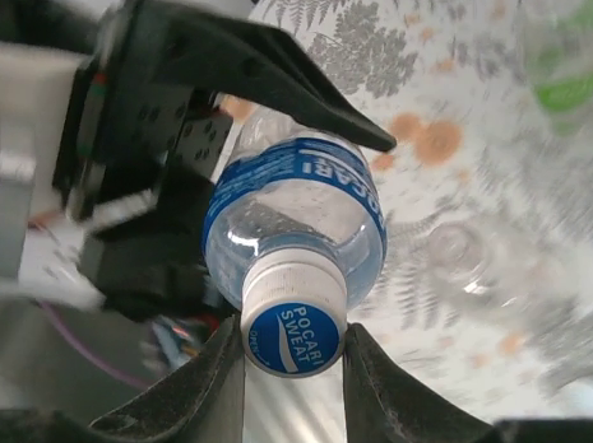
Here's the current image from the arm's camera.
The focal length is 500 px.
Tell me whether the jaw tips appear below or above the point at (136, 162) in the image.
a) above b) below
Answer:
b
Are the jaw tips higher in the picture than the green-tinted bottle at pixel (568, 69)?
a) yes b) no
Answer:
b
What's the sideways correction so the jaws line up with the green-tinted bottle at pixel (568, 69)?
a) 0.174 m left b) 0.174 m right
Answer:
b
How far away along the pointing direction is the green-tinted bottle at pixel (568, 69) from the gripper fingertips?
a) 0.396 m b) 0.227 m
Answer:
b
